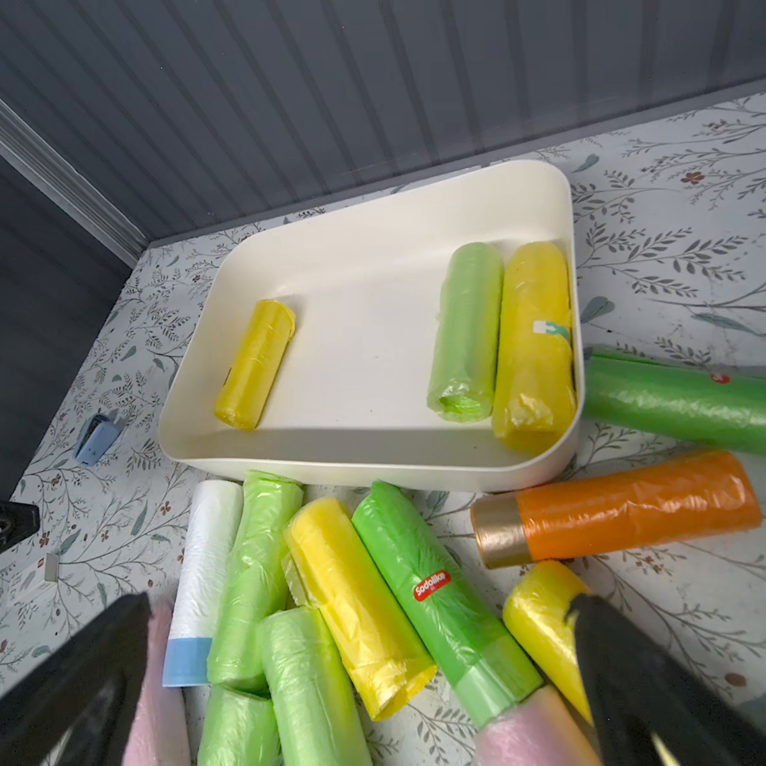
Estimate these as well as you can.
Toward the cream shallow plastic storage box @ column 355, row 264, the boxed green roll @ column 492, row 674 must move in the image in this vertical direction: up.
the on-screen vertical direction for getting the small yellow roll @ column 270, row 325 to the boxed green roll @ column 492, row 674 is down
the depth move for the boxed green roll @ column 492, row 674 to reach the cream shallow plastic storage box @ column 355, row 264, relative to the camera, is farther
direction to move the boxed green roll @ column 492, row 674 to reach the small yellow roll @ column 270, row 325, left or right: left
